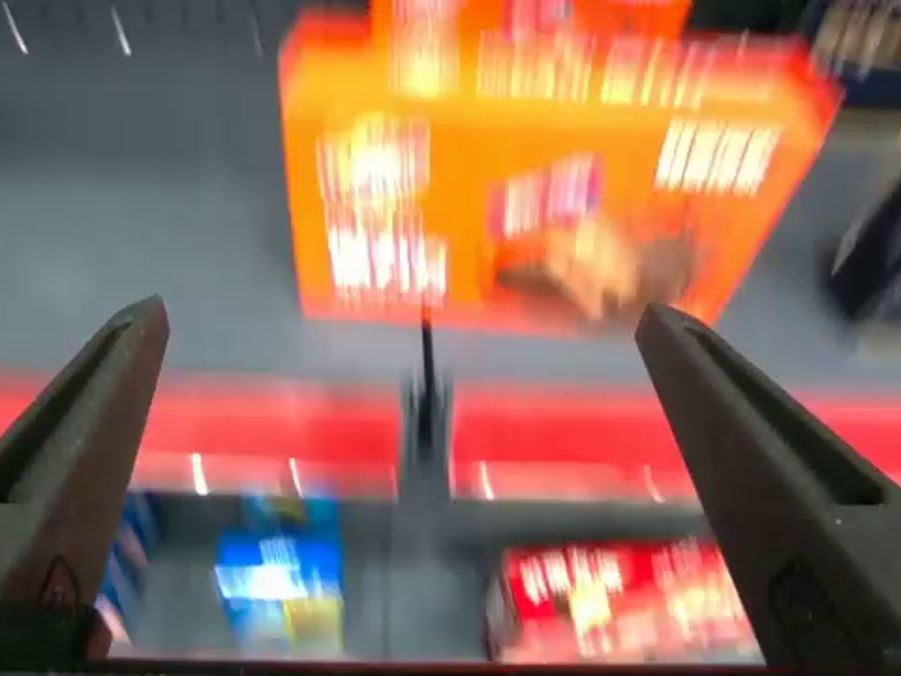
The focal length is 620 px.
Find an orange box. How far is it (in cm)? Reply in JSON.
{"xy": [543, 184], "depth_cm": 21.6}
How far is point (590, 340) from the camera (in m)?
0.27
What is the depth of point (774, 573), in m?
0.08
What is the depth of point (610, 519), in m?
0.67
